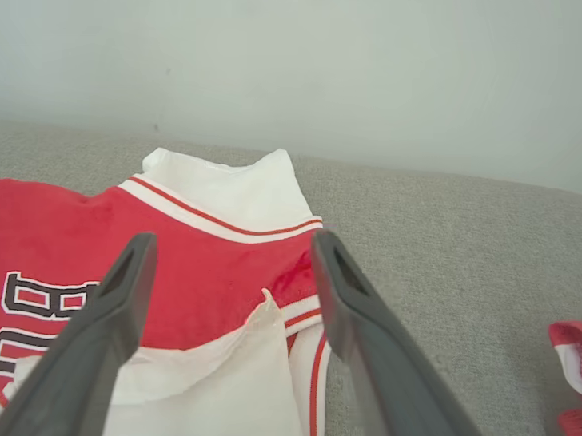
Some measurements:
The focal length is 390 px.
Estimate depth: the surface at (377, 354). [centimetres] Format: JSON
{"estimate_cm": 7.3}
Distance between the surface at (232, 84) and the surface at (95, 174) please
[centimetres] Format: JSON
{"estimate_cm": 24.1}
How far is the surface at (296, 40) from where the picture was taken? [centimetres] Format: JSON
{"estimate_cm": 46.2}
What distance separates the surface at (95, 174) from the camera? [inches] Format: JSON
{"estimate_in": 12.6}
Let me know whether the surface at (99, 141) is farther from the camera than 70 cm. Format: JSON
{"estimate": false}
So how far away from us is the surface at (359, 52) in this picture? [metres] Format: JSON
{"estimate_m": 0.468}
